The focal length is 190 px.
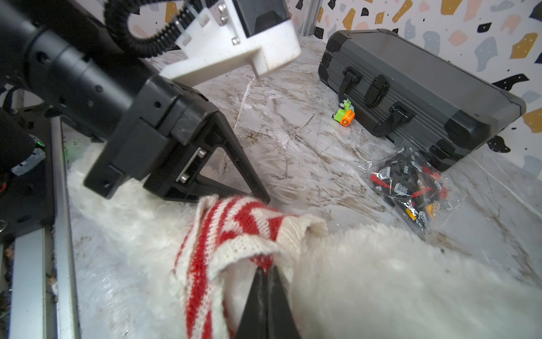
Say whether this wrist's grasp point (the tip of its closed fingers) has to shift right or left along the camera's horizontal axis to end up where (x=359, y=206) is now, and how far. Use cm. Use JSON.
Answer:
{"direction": "right", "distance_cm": 13.3}

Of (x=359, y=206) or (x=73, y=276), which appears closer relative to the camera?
(x=73, y=276)

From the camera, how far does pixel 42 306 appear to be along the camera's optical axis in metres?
0.162

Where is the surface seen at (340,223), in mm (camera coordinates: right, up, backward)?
(98, -69, -251)

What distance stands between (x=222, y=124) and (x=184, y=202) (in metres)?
0.062

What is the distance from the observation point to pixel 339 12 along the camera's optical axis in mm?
619

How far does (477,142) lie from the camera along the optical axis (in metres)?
0.272

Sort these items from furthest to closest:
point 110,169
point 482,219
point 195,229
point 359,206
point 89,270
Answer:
1. point 482,219
2. point 359,206
3. point 89,270
4. point 195,229
5. point 110,169

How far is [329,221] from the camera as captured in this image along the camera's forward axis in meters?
0.250

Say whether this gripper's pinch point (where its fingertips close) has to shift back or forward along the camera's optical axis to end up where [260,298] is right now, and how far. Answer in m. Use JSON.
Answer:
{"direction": "back", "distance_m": 0.022}

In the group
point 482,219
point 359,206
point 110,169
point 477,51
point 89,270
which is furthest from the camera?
point 477,51

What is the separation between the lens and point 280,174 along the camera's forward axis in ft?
0.937

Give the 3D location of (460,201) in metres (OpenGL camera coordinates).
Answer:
(0.296, -0.049, -0.291)

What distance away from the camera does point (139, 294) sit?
177mm

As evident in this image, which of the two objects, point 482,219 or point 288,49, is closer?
point 288,49

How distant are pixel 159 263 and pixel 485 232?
41.9cm

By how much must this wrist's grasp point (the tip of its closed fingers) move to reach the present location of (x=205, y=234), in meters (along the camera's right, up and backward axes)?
(-0.034, 0.015, -0.014)

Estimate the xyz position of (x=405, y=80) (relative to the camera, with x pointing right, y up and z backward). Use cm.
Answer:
(23.7, 13.9, -32.5)

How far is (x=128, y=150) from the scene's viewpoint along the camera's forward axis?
0.092 metres

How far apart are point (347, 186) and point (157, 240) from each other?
25.7cm

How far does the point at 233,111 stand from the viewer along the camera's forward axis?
1.174 ft

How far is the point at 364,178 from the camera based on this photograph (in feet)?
0.999

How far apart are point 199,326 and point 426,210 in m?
0.300

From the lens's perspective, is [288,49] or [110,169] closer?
[110,169]

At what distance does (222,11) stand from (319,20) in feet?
2.401

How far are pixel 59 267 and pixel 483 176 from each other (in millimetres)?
629

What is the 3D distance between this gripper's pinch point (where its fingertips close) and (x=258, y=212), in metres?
0.033
